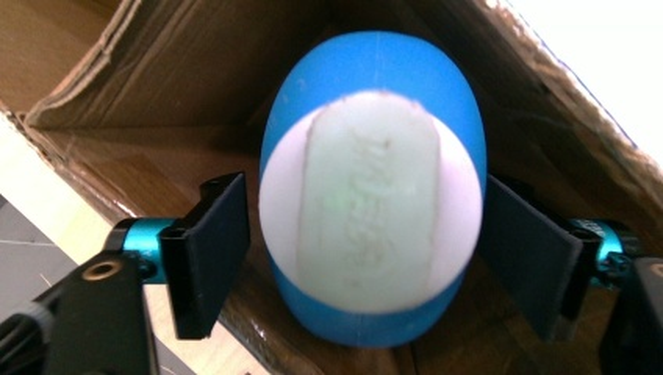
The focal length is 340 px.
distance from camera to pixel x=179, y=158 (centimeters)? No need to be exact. 13
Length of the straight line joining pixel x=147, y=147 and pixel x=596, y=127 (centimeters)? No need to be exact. 13
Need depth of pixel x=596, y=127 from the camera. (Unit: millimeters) 76
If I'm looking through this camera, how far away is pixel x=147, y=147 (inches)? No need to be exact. 5
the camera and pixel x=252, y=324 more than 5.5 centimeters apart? yes
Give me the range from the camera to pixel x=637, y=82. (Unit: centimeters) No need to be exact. 21
